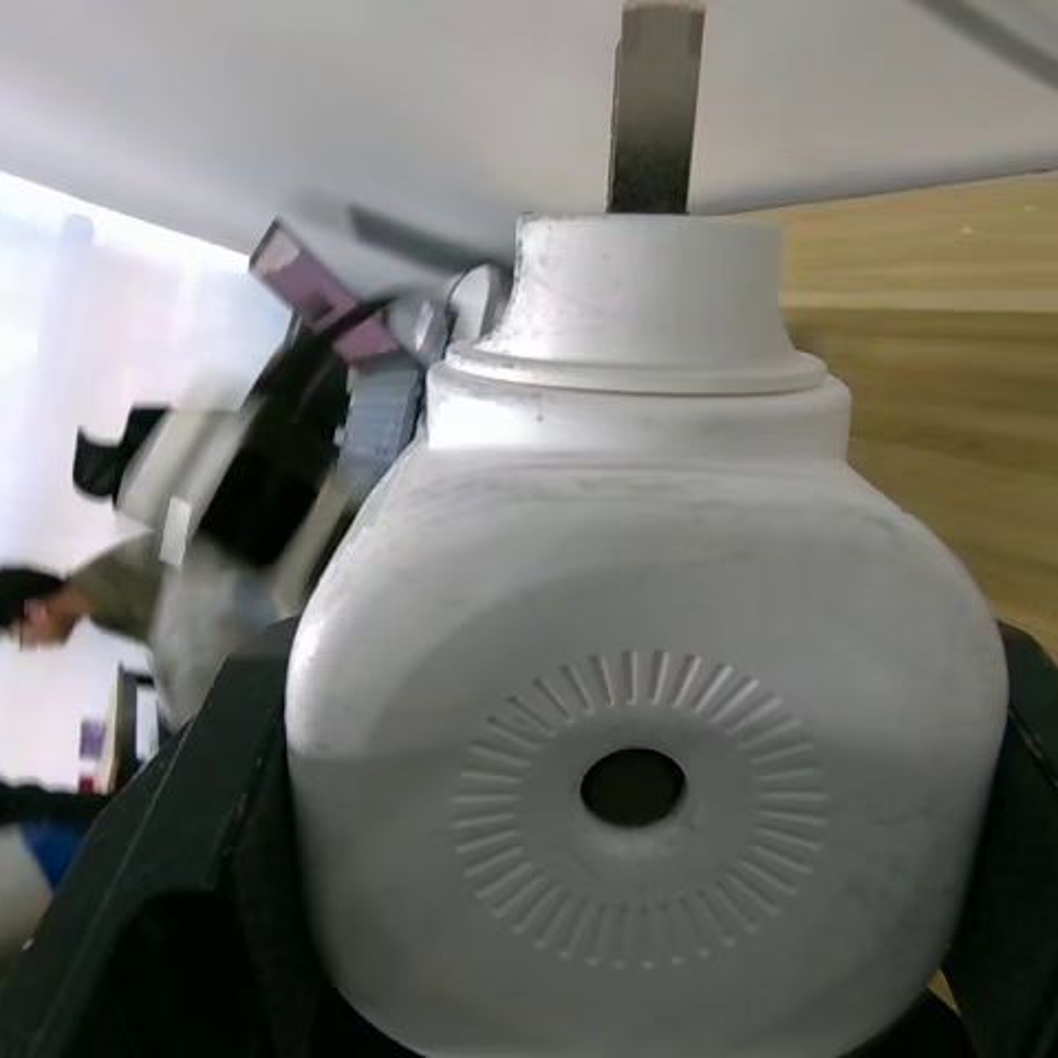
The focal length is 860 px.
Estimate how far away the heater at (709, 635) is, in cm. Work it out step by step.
Actual span ≈ 5.5 cm
Edge pixels: (296, 635), (997, 635)
Span in pixels = 997 − 296 = 701 px
Depth = focal length × actual span / span in pixels = 860 × 5.5 / 701 = 6.7 cm
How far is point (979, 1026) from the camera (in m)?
0.070
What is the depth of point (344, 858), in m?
0.067
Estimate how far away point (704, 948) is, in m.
0.071
